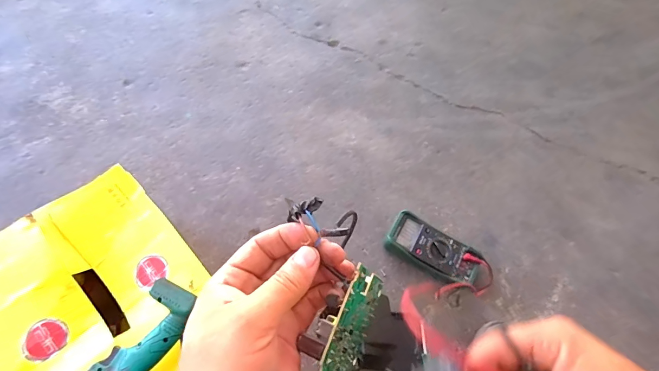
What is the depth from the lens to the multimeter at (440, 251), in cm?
81.1
